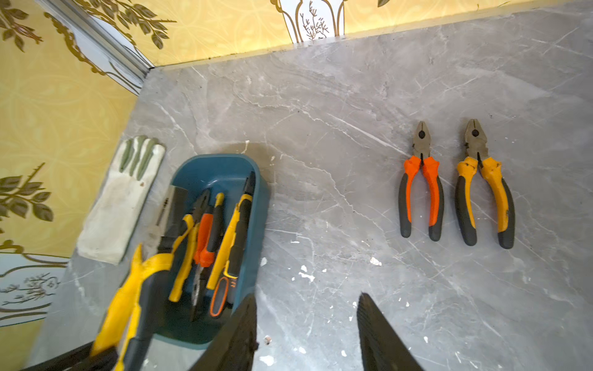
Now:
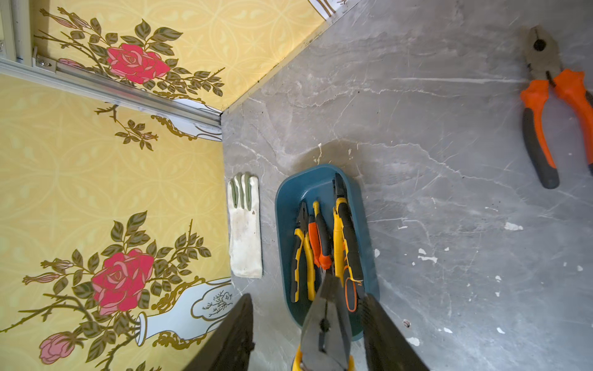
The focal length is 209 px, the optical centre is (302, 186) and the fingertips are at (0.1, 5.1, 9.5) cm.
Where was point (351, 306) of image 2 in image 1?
[215, 310]
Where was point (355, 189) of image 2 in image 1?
[264, 193]
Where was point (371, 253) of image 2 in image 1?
[257, 260]
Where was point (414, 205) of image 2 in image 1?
[311, 224]
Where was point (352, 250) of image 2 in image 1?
[238, 245]
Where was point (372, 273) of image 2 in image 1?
[250, 280]
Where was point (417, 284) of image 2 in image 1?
[290, 300]
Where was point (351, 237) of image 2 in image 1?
[242, 233]
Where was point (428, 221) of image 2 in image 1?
[317, 241]
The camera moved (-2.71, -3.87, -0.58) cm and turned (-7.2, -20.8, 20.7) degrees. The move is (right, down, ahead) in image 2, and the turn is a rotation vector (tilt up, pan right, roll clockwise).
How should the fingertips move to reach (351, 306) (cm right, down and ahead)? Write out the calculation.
In image 1: (215, 310)
Lens distortion: small
Without the rotation = (215, 310) rotated by (7.2, 20.8, -20.7) degrees = (336, 280)
Shift in y = 280 - 306 = -26 px
Pixels from centre = 280 - 186 = 94 px
Depth = (focal length * move down - pixels from centre * move ahead) / shift = (209 * (-3.87) - 94 * (-0.58)) / (-26) = (-808.83 - (-54.52)) / (-26) = -754.31 / (-26) = 29.0 cm
Right of the camera ~ 6.8 cm
Down from the camera ~ 15.6 cm
Offset = (right, down, depth) - fingertips = (6.8, 15.6, 29.0) - (0.1, 5.1, 9.5) = (6.7, 10.5, 19.5) cm
Between the fingers? no
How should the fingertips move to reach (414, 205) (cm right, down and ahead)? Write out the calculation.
In image 1: (311, 224)
Lens distortion: small
Without the rotation = (311, 224) rotated by (7.2, 20.8, -20.7) degrees = (399, 179)
Shift in y = 179 - 205 = -26 px
Pixels from centre = 179 - 186 = -7 px
Depth = (focal length * move down - pixels from centre * move ahead) / shift = (209 * (-3.87) - (-7) * (-0.58)) / (-26) = (-808.83 - 4.06) / (-26) = -812.89 / (-26) = 31.3 cm
Right of the camera ~ 16.8 cm
Down from the camera ~ 2.6 cm
Offset = (right, down, depth) - fingertips = (16.8, 2.6, 31.3) - (0.1, 5.1, 9.5) = (16.7, -2.5, 21.8) cm
Between the fingers? no
